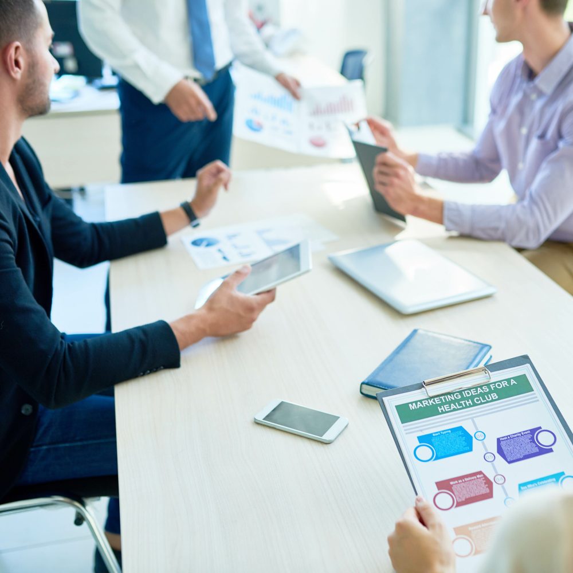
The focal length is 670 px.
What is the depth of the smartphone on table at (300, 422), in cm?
98.5
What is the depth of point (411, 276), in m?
1.391
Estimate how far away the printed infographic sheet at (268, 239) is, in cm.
167.2
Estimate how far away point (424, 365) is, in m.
1.085
